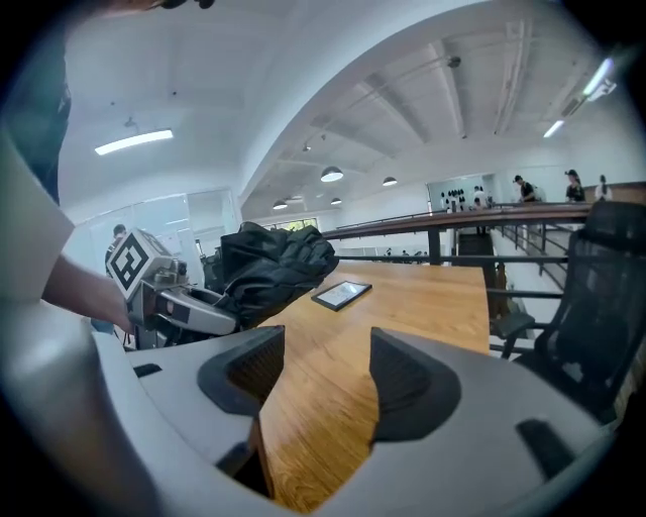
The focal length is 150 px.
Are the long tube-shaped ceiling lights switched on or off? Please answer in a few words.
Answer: Switched on
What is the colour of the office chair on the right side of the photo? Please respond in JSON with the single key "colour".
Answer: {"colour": "black"}
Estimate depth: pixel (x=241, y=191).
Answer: 2.78 metres
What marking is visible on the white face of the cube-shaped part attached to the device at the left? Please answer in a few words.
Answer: A square black-and-white fiducial-style pattern
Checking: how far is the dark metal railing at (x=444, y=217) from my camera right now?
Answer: 0.64 metres
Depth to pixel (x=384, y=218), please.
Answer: 6.13 metres
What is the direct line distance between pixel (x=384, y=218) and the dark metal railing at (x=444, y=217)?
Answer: 5.97 metres
